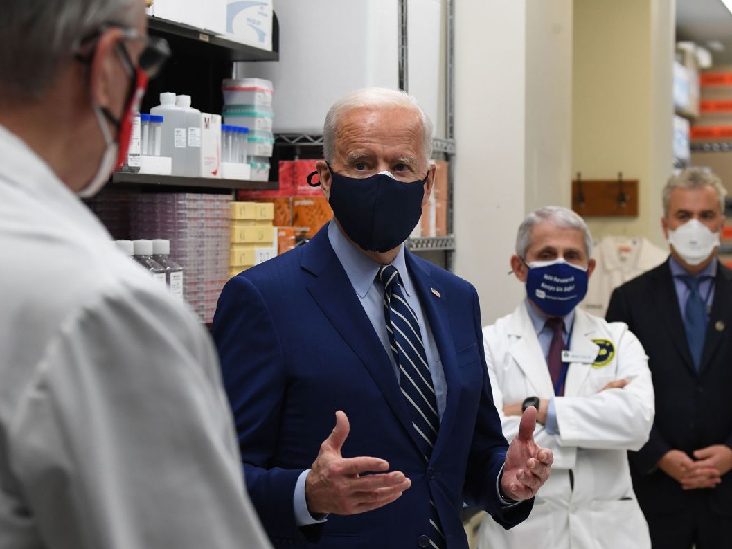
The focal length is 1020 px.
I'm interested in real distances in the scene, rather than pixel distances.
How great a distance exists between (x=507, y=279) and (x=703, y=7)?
493cm

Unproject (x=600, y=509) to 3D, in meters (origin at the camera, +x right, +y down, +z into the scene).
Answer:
(0.68, 0.68, 2.96)

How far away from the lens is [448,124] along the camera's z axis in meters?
4.62

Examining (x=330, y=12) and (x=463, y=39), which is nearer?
(x=330, y=12)

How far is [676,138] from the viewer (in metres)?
8.75

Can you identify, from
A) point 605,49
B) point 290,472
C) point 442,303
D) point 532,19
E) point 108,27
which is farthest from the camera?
point 605,49

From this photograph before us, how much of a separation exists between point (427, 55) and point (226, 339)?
258cm

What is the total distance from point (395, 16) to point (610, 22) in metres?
3.21

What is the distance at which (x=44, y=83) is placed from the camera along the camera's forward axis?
884mm

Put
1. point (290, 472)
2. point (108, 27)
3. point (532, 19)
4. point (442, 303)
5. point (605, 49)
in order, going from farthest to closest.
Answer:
point (605, 49) → point (532, 19) → point (442, 303) → point (290, 472) → point (108, 27)

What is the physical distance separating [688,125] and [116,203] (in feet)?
25.0

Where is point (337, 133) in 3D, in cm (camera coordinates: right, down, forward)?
(-6, -29, 213)

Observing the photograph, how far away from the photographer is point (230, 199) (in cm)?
325

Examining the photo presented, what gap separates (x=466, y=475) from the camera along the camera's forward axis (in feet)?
7.23

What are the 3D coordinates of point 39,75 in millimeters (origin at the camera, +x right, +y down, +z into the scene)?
(-283, -173, 880)

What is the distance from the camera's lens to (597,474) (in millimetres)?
3004

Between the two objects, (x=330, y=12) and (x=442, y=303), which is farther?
(x=330, y=12)

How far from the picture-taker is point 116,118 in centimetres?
98

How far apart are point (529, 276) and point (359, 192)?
118 centimetres

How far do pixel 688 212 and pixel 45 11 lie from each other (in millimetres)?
3362

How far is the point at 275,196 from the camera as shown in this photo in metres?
3.59

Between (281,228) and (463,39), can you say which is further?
(463,39)

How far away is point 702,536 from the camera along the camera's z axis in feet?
11.6
